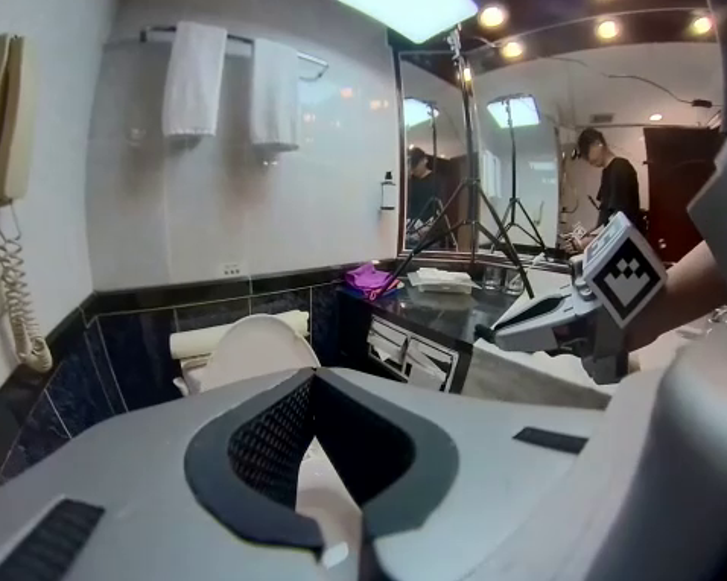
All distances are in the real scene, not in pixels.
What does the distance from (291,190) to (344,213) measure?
9.40 inches

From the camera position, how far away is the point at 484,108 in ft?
3.65

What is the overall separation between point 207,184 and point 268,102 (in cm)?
29.4

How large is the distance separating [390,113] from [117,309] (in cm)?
128.6

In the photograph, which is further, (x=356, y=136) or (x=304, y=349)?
(x=356, y=136)

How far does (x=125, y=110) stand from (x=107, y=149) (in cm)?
12.1

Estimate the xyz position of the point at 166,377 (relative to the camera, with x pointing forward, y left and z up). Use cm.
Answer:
(55.0, 59.4, -30.7)

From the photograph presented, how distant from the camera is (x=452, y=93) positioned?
3.610ft

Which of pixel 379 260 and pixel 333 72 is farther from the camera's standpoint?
pixel 379 260

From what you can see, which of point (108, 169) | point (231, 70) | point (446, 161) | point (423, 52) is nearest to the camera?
point (108, 169)

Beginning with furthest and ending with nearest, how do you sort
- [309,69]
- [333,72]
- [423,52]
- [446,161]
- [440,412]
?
[446,161] > [423,52] > [333,72] > [309,69] > [440,412]

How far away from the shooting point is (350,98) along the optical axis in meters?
0.72

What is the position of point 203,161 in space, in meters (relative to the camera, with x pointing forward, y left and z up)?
(0.465, 0.431, 0.348)

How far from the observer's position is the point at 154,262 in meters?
0.46

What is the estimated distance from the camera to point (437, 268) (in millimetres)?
1109

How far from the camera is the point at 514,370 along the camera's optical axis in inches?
19.37

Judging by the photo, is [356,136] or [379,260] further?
[379,260]

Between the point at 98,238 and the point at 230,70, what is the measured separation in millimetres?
627

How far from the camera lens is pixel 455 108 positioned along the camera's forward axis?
1.16 meters

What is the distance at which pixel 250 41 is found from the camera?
374mm

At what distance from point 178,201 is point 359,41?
3.373 feet

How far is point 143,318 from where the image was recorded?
1.535 ft

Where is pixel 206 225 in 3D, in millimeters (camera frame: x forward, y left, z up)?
(526, 437, 173)
